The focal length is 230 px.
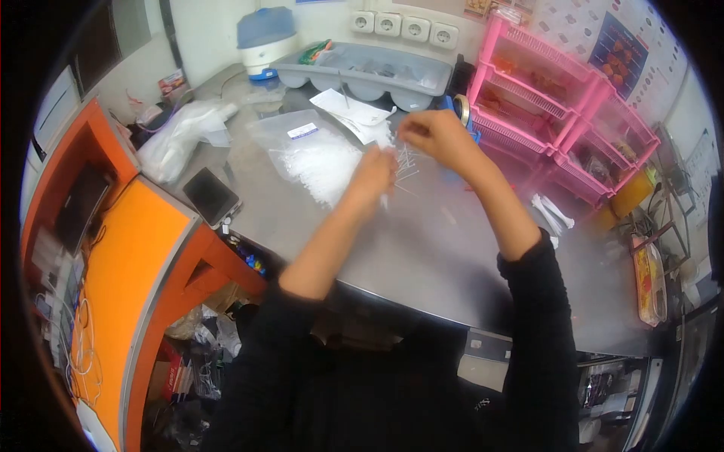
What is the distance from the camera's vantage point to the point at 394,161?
32.0cm

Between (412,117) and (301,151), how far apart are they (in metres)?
0.248

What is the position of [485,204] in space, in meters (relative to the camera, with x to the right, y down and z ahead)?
(0.136, -0.028, 0.261)

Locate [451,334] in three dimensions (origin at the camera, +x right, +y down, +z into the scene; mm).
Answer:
(249, 350, 665)

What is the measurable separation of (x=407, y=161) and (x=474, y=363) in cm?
114.1

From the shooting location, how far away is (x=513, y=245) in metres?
0.247

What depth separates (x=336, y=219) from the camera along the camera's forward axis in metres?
0.263

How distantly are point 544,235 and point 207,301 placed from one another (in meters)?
0.982

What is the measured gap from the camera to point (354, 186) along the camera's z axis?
0.888 feet

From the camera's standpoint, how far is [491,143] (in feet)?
1.872

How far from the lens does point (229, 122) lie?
0.493 meters

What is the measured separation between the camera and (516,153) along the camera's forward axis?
0.566 m

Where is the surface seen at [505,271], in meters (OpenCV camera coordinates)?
(0.182, 0.062, 0.281)

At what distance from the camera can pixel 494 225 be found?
0.262 metres

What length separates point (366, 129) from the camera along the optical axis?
0.465m
